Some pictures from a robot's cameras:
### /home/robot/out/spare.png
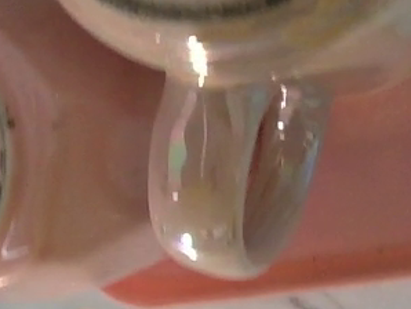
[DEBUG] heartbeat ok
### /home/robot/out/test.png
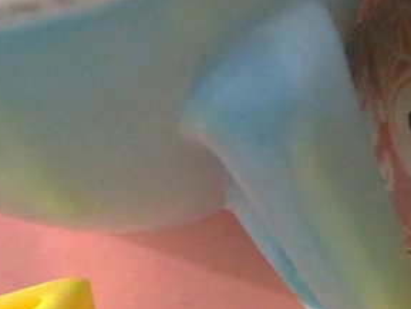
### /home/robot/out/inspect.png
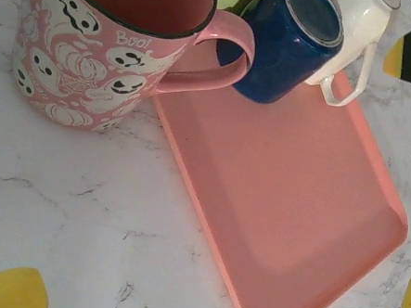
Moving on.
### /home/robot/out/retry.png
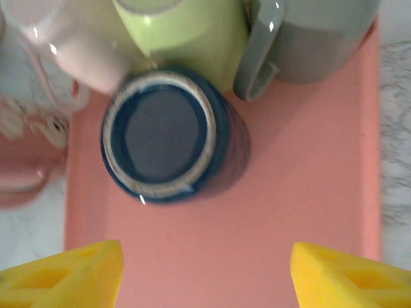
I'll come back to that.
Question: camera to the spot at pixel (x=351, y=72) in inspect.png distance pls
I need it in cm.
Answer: ~48.2 centimeters

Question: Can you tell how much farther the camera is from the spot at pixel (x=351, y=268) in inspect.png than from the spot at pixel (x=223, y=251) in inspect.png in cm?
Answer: ~7.0 centimeters

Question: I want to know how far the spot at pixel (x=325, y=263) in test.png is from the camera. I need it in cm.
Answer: ~6.8 centimeters

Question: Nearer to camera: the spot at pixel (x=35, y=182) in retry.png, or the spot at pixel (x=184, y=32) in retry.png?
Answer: The spot at pixel (x=184, y=32) in retry.png

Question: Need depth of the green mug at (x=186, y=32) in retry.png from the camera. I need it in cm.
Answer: ~13.9 centimeters

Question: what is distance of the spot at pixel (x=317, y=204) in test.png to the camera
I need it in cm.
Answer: ~6.0 centimeters

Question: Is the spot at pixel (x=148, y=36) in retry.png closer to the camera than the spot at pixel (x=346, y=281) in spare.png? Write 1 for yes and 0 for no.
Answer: 1

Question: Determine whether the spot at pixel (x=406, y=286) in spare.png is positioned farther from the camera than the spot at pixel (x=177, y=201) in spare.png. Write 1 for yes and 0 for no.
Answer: 1

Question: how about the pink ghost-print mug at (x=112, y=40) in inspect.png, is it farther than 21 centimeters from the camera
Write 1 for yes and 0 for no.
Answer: 0

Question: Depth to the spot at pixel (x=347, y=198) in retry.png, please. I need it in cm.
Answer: ~18.9 centimeters

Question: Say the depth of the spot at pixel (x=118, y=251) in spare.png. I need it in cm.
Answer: ~11.6 centimeters

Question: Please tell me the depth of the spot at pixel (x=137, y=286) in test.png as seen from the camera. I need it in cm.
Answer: ~13.1 centimeters

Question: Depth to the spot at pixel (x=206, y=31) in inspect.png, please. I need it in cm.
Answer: ~20.0 centimeters

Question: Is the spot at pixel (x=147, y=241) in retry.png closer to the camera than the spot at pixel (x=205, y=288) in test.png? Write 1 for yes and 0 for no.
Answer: 0

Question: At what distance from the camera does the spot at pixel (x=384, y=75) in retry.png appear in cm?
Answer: ~19.0 centimeters

